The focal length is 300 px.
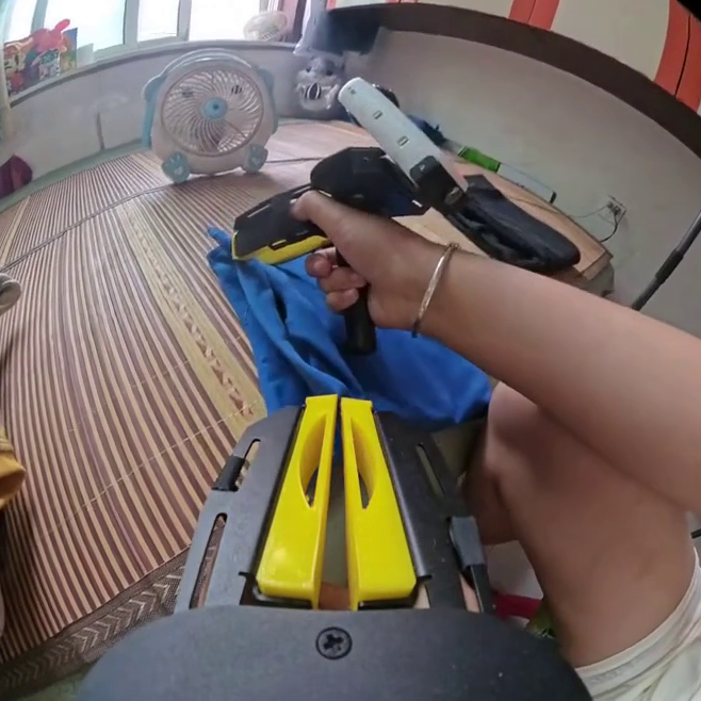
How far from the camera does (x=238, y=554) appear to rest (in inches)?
2.24

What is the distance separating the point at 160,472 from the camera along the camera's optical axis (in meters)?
0.210

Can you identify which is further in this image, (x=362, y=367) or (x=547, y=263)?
(x=547, y=263)

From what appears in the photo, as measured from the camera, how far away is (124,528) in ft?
0.561

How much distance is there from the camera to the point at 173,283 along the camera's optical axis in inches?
14.21

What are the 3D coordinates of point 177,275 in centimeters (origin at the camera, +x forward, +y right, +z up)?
(37.4, -23.5, 11.3)

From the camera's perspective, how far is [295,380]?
278mm

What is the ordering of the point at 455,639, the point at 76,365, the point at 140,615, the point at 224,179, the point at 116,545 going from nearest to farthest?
the point at 455,639 → the point at 140,615 → the point at 116,545 → the point at 76,365 → the point at 224,179

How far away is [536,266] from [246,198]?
59.5cm

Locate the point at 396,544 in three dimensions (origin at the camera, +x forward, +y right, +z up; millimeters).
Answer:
(63, 12, -48)

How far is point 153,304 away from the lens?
0.333 meters

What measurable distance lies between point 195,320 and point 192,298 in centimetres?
4.0

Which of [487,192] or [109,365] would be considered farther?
[487,192]

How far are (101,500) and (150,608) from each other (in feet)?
0.339

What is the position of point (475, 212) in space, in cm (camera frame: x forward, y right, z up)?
(63.1, 28.1, 32.4)

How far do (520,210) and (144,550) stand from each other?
1049 mm

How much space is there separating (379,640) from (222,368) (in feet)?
0.969

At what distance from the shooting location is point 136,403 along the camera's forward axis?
0.245 m

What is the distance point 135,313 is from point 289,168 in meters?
0.626

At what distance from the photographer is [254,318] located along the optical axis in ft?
1.084

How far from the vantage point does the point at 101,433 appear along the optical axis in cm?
21.7

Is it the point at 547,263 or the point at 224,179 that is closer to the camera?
the point at 547,263

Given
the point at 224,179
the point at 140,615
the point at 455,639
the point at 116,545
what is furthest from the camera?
the point at 224,179
